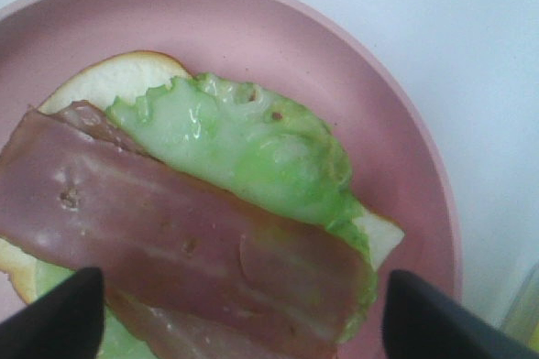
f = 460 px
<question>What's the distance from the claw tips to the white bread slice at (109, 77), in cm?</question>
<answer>9.1 cm</answer>
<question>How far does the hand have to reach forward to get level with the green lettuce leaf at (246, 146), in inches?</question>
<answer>2.2 in</answer>
